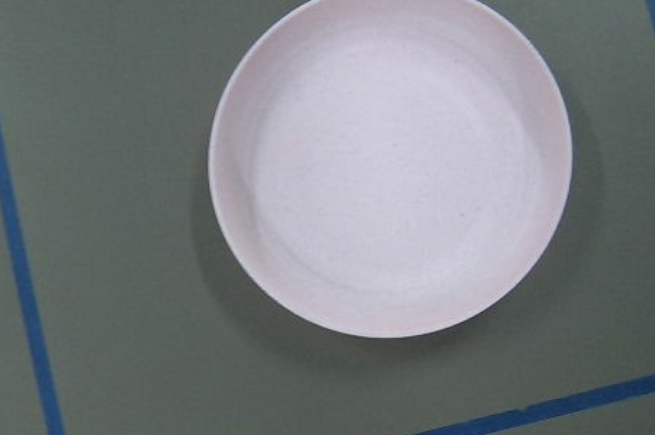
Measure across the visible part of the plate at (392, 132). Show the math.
True size ≈ 21.1 cm
Opposite edges: (209, 159), (571, 159)
Size in pixels = 571 - 209 = 362 px
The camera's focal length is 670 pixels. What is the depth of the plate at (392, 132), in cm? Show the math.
Distance = focal length * true size / size in pixels = 670 * 21.1 / 362 = 39.1 cm
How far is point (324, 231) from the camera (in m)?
0.40
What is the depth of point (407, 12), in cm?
40.0
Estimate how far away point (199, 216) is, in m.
0.41
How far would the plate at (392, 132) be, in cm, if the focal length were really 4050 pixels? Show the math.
Distance = focal length * true size / size in pixels = 4050 * 21.1 / 362 = 236.1 cm
